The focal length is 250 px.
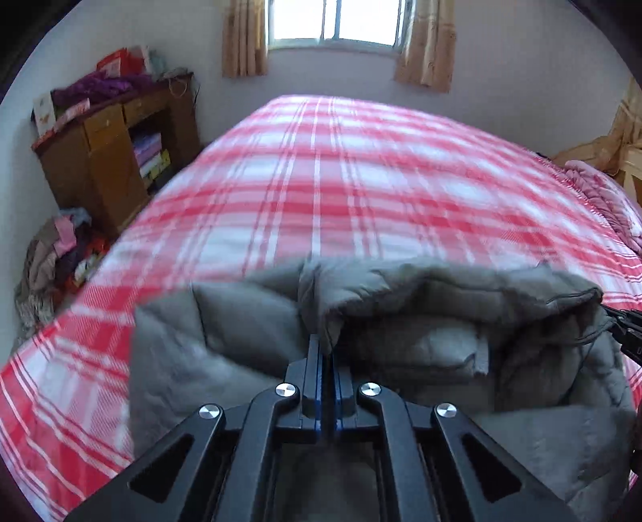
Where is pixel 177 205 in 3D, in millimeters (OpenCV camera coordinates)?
(-172, -85, 249)

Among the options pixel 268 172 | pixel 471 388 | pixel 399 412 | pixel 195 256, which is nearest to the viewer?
pixel 399 412

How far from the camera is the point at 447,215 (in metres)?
0.26

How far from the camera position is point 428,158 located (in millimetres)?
380

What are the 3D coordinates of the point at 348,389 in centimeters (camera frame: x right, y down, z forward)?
(0.9, 4.0, 8.1)

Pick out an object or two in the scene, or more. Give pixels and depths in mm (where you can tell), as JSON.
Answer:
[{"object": "window", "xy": [332, 20]}, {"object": "grey padded jacket", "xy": [401, 321], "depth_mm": 122}, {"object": "bed", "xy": [361, 180], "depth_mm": 292}]

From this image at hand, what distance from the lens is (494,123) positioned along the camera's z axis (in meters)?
1.26

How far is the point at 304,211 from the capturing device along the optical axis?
0.24 m

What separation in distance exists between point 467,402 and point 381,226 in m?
0.17

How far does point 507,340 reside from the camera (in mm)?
129

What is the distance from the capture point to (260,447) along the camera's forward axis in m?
0.05

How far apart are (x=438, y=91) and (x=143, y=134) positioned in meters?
1.96

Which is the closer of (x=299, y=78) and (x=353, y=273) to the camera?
(x=353, y=273)

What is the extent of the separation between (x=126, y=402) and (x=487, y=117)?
7.189 ft

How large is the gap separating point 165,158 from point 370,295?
1.77 meters

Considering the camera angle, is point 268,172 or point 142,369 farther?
point 268,172

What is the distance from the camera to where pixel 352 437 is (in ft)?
0.21

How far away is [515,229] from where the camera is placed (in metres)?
0.26
